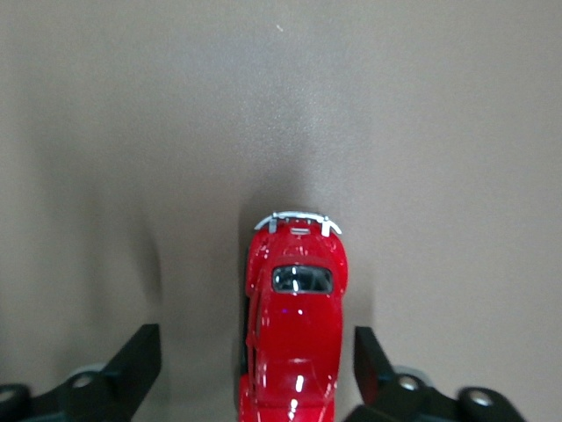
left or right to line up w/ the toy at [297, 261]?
Right, as far as I can tell.
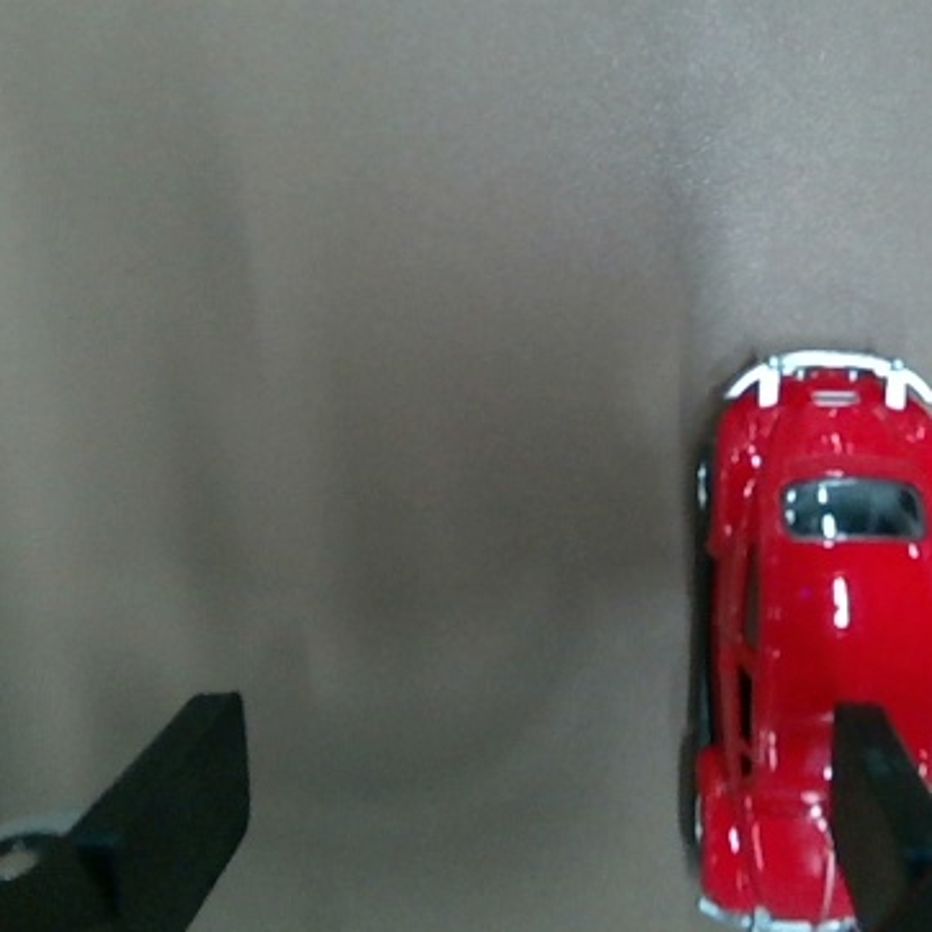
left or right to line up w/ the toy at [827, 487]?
Right, as far as I can tell.
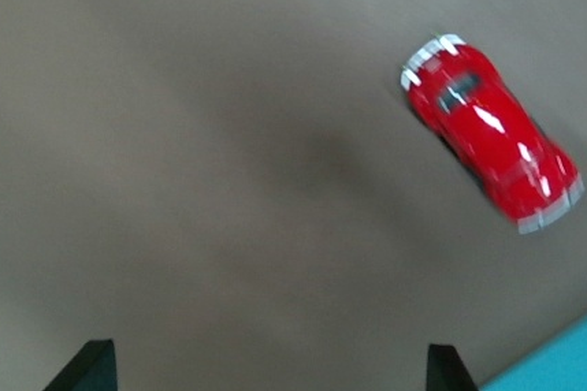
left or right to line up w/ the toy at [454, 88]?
Right, as far as I can tell.
